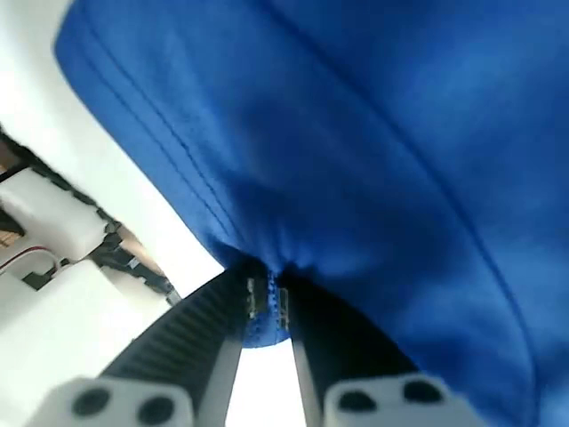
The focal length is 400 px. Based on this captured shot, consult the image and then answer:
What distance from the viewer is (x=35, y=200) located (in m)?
0.177

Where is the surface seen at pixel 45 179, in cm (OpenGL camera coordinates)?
(-11.2, 1.6, -18.3)

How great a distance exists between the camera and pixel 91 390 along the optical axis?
0.074 metres

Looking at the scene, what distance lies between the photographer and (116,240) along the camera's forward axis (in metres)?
0.187

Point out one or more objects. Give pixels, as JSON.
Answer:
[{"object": "blue shirt", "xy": [356, 134]}]

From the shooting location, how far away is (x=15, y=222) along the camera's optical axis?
7.72 inches

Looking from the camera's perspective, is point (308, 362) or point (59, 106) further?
point (59, 106)

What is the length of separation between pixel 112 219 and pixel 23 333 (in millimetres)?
61

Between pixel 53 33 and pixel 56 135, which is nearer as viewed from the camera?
pixel 53 33

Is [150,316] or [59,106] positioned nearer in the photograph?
[59,106]

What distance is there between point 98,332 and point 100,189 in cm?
7.3

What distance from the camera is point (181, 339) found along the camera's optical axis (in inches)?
3.71

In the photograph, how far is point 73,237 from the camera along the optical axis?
0.169 m

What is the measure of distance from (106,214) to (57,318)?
0.173 feet

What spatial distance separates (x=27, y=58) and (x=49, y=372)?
12.9cm

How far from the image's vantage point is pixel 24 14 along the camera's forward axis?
11.2 centimetres

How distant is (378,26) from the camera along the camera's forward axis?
0.202ft

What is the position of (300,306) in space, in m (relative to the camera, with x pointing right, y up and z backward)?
(0.002, -0.025, -0.109)
